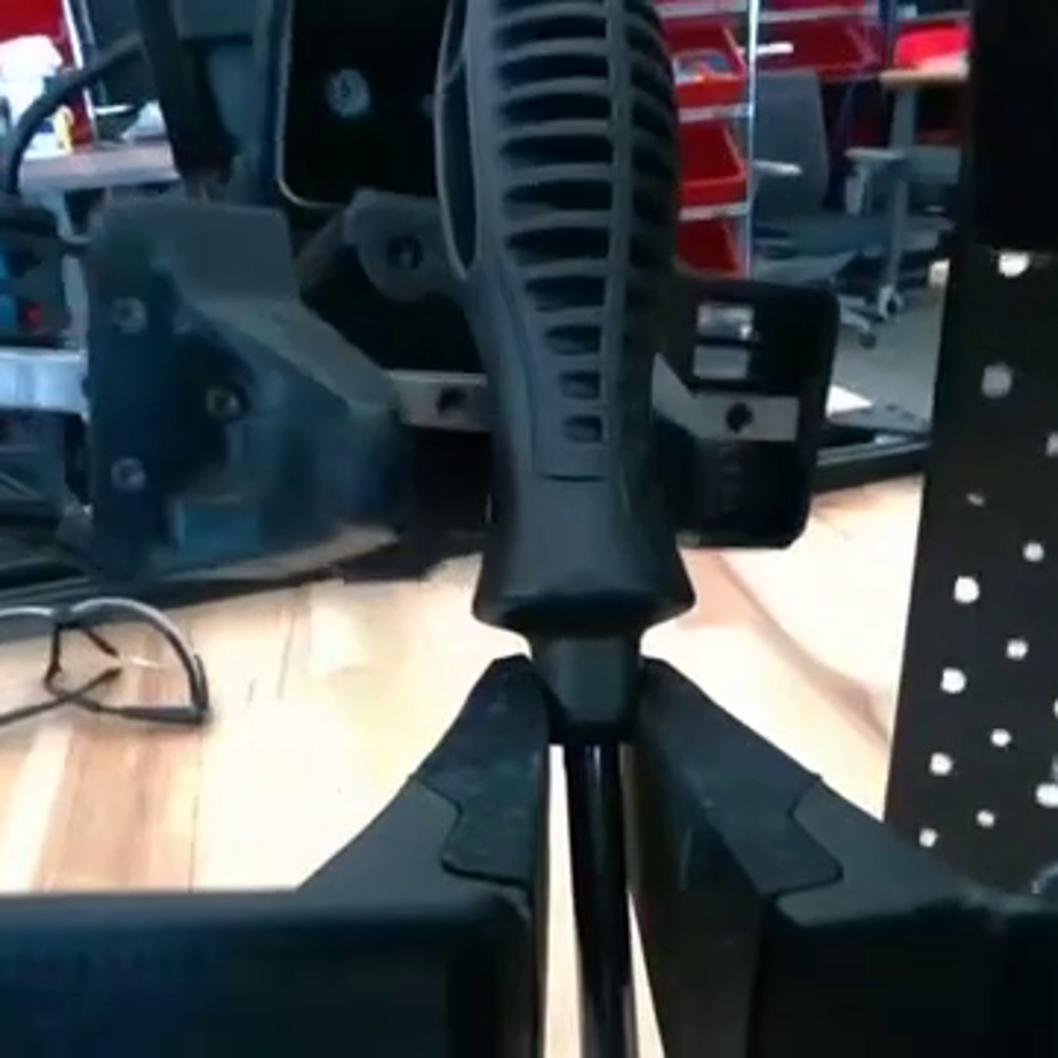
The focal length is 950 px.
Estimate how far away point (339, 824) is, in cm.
36.5
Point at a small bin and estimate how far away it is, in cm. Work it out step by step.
Location: (706, 142)
Edges: (712, 123), (716, 205)
Size in pixels = √((716 - 712)² + (205 - 123)²) = 82 px
Actual size ≈ 27.5 cm
Depth = focal length × actual size / size in pixels = 950 × 27.5 / 82 = 318.6 cm
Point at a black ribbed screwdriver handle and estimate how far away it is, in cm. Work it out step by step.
Location: (556, 89)
Edges: (470, 320), (661, 315)
Size in pixels = √((661 - 470)² + (320 - 315)²) = 191 px
Actual size ≈ 2.0 cm
Depth = focal length × actual size / size in pixels = 950 × 2.0 / 191 = 9.9 cm
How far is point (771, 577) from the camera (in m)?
0.509
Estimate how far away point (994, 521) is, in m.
0.221
